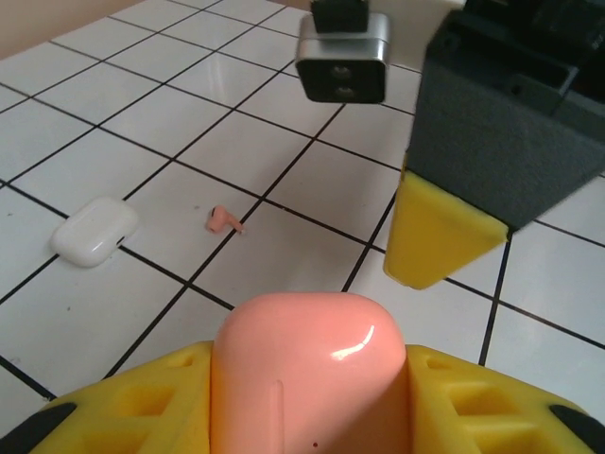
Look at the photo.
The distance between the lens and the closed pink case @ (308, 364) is 8 centimetres.
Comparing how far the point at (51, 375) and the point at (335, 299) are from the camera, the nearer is the point at (335, 299).
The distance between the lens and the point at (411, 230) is 12 centimetres.
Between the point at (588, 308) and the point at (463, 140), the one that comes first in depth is the point at (463, 140).
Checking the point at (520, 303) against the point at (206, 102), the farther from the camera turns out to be the point at (206, 102).
